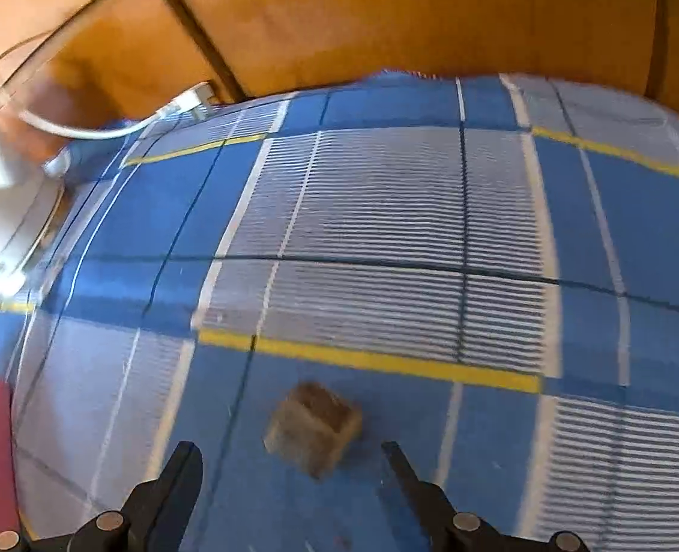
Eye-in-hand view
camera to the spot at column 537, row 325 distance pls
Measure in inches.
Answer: 5.6 in, roughly.
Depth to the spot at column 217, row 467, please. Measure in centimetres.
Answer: 14.3 cm or so.
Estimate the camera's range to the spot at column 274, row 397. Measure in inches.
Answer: Approximately 6.1 in.
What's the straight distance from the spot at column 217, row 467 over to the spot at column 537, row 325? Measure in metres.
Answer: About 0.156 m.
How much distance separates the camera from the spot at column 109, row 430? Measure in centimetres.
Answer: That's 16.4 cm.
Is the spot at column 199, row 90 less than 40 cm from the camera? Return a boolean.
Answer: true
